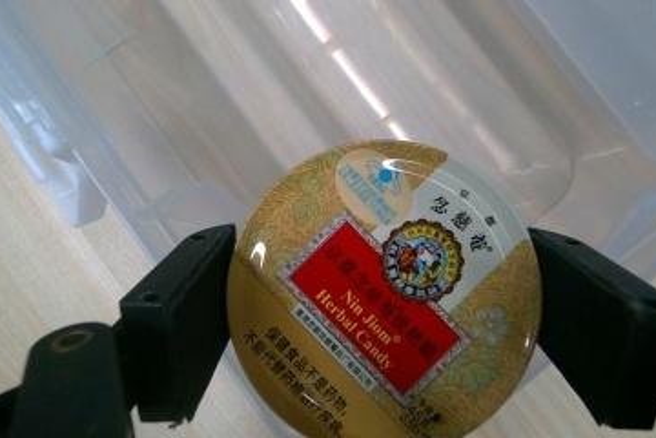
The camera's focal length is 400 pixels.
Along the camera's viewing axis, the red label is 7 cm out.
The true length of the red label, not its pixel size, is 3 cm.
